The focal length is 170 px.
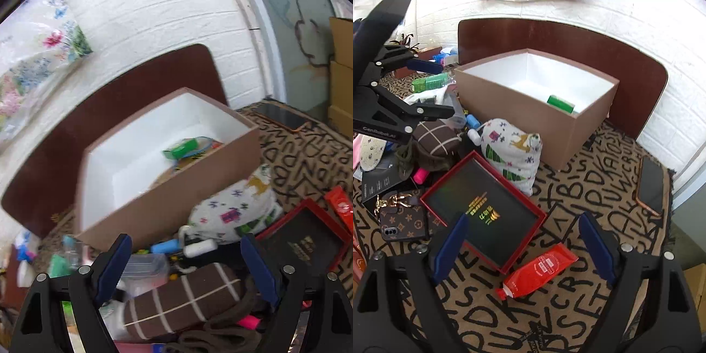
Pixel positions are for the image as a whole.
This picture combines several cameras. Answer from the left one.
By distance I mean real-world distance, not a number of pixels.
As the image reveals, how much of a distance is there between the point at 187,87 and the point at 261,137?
0.214 meters

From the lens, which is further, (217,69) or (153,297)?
(217,69)

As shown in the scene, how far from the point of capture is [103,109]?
1.129 ft

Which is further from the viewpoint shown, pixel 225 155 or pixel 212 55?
pixel 212 55

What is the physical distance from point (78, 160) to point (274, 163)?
451 millimetres

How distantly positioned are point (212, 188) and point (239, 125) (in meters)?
0.106

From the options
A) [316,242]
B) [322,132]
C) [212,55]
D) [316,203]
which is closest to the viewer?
[316,242]

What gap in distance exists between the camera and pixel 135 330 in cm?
12.3

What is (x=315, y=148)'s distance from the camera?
9.58 inches

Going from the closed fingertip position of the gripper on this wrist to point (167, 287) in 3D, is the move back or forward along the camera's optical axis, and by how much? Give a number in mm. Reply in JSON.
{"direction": "forward", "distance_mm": 22}

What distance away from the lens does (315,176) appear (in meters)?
0.216

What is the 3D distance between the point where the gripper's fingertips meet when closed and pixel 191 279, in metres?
0.060

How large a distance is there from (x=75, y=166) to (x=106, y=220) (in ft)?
0.923

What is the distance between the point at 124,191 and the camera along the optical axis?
384 millimetres

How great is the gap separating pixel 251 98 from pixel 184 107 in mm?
272

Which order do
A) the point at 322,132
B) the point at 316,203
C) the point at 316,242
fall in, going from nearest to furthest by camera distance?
1. the point at 316,242
2. the point at 316,203
3. the point at 322,132

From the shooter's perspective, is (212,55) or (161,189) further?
(212,55)

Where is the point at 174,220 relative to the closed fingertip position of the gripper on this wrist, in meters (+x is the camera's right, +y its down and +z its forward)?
(-0.011, 0.018, 0.111)

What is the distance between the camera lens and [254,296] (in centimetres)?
11.1

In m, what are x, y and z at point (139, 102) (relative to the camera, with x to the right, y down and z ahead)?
(-0.089, -0.175, 0.366)

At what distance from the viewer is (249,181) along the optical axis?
0.190 meters

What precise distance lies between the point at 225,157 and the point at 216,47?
0.384 metres

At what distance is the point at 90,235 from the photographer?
7.77 inches

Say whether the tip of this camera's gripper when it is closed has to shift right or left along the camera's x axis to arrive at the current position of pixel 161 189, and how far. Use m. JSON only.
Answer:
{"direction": "left", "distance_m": 0.025}

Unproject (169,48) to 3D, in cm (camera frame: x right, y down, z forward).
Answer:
(-2.3, -32.9, 33.5)

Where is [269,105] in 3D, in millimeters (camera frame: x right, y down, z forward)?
(253, -203, 381)

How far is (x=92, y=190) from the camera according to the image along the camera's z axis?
0.305 meters
